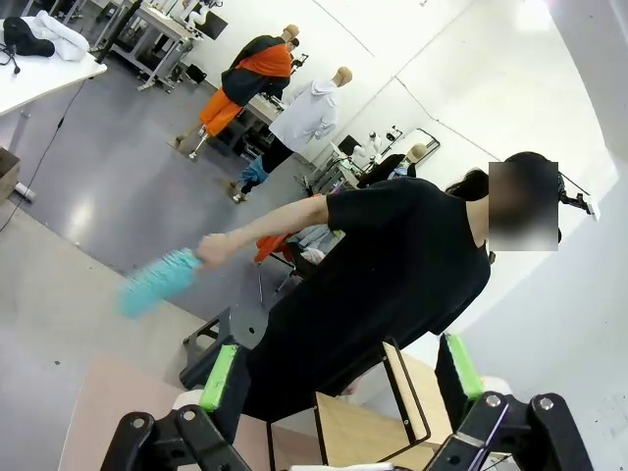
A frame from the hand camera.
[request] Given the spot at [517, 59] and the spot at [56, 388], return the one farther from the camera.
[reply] The spot at [517, 59]
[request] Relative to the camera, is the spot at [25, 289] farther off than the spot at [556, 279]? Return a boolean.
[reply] False
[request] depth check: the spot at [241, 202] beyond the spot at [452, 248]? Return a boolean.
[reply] True
